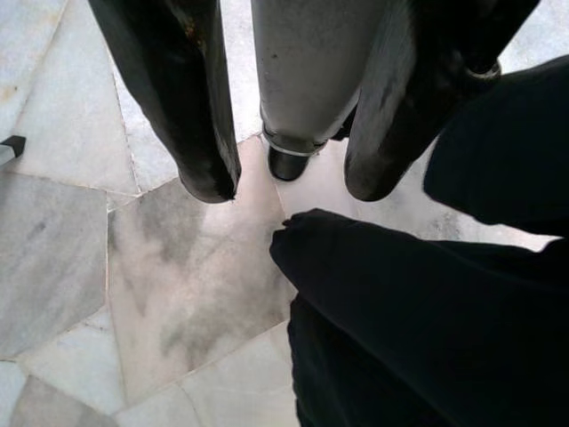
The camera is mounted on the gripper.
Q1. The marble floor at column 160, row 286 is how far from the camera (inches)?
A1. About 24.1 inches from the camera.

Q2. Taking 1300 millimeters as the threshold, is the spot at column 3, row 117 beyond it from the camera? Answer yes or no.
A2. no

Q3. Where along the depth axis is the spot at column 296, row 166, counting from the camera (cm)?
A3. It's about 57.4 centimeters away.

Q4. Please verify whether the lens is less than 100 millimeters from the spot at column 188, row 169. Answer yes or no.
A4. yes

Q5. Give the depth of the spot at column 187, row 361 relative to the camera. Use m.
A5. Around 0.616 meters.

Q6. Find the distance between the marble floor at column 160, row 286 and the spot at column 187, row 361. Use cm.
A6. My estimate is 14.1 centimeters.

